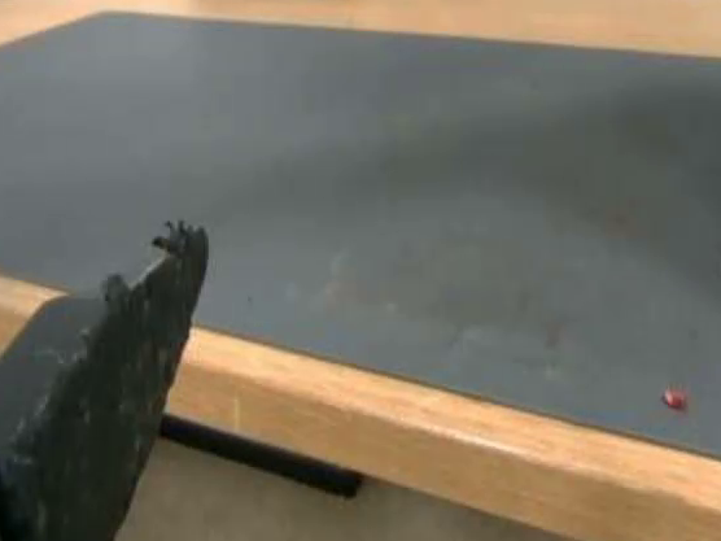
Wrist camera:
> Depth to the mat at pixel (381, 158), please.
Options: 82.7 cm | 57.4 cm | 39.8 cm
39.8 cm
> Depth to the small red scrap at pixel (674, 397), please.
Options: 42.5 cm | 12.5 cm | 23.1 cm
23.1 cm
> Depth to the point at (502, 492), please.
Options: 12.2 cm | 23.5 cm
23.5 cm
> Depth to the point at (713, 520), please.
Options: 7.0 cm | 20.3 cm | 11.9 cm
20.3 cm
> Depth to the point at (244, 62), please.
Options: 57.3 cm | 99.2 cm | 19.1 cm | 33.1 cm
57.3 cm
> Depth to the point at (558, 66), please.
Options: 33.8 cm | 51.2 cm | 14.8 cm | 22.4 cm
51.2 cm
